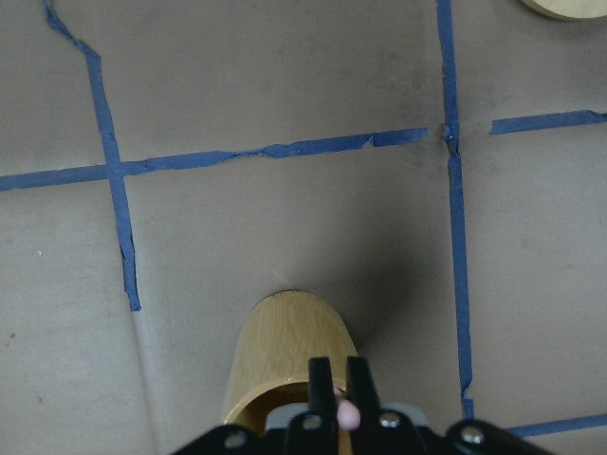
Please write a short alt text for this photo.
A robot gripper reaches toward a tan cup lying on a grey-brown surface marked with blue lines.

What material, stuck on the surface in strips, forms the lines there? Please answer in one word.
Tape

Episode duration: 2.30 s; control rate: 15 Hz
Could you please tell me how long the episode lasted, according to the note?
2.30 s

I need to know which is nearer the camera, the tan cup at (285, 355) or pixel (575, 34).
The tan cup at (285, 355)

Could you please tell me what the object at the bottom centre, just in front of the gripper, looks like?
A tan wooden cup

